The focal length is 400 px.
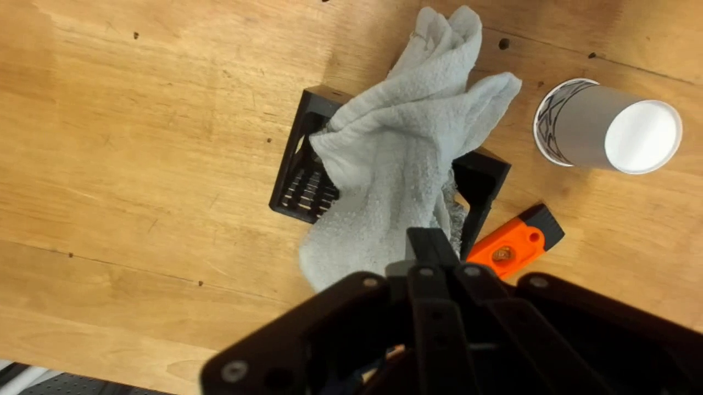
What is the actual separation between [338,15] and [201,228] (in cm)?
24.0

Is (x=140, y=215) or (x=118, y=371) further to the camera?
(x=118, y=371)

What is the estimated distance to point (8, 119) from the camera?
0.376 meters

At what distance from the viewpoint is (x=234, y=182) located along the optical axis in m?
0.390

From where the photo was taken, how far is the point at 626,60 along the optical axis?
13.83 inches

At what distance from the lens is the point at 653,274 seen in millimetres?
412

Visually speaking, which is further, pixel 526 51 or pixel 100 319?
pixel 100 319

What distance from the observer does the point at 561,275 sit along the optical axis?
1.357 feet

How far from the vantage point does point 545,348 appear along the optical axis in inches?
3.39

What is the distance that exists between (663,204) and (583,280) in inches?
4.06

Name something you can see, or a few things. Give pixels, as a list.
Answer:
- light grey cloth (384,165)
- black box (289,186)

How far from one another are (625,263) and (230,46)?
0.436 meters

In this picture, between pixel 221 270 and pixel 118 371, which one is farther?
pixel 118 371

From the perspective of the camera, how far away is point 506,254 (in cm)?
39.5

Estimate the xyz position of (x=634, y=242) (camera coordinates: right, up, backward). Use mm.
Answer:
(279, -42, -401)

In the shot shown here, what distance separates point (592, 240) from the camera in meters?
0.401

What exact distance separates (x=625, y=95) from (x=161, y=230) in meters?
0.419

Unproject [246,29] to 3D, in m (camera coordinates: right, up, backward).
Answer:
(-0.092, 0.147, -0.349)
